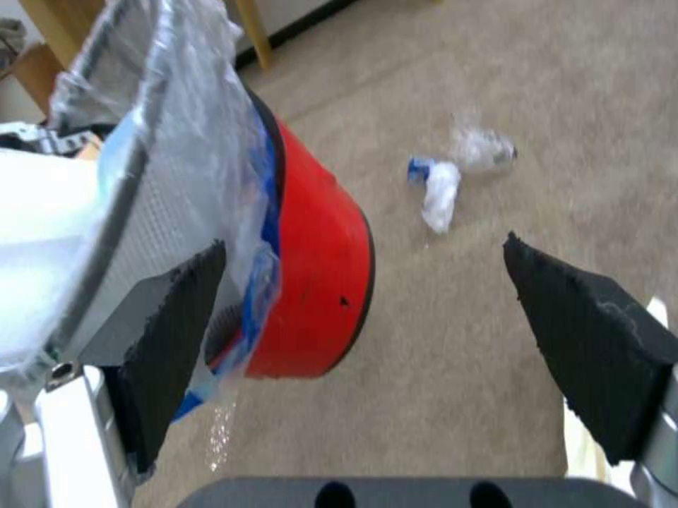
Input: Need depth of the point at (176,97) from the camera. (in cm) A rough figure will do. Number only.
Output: 18
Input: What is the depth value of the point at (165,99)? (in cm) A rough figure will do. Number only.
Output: 17
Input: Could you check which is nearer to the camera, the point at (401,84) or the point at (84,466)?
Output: point at (84,466)
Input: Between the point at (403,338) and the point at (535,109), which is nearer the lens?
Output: point at (403,338)
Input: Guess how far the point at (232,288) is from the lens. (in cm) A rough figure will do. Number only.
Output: 20
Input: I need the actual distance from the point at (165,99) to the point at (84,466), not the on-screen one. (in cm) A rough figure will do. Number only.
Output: 15
